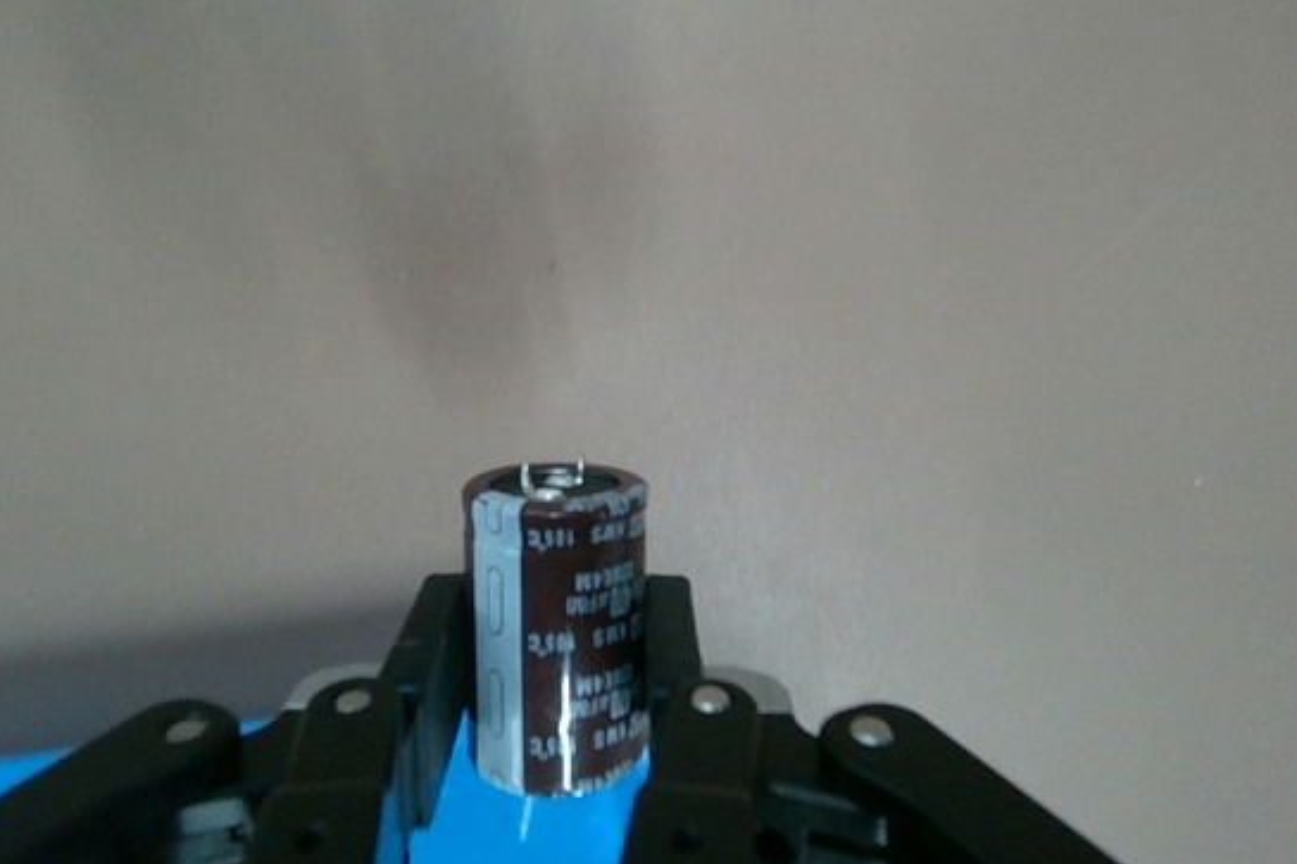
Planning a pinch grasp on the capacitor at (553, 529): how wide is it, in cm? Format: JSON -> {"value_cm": 2.5}
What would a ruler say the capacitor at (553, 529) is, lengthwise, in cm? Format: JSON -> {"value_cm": 5.0}
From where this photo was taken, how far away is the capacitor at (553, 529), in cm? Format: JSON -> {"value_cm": 13.4}
